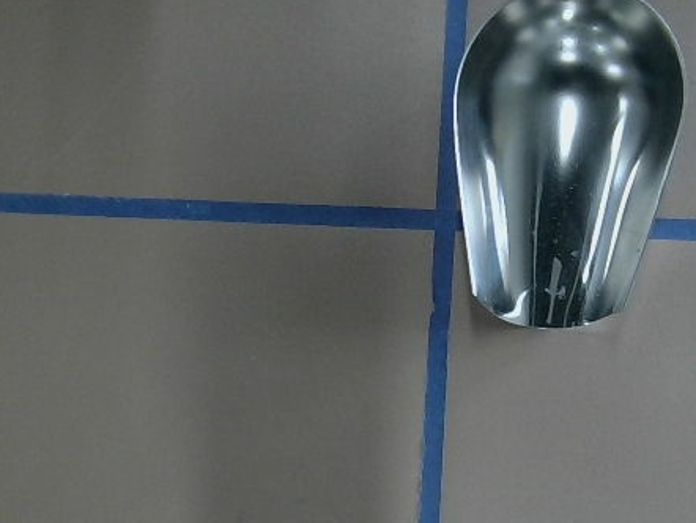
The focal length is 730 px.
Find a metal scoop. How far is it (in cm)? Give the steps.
Position in the image: (569, 85)
Edges: (455, 135), (676, 135)
Apparent size = 676 - 455 = 221 px
Actual size ≈ 9.3 cm
Distance from the camera = focal length * actual size / apparent size = 730 * 9.3 / 221 = 30.7 cm
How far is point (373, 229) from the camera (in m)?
0.35
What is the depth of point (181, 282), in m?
0.36
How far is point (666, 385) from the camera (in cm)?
34.5
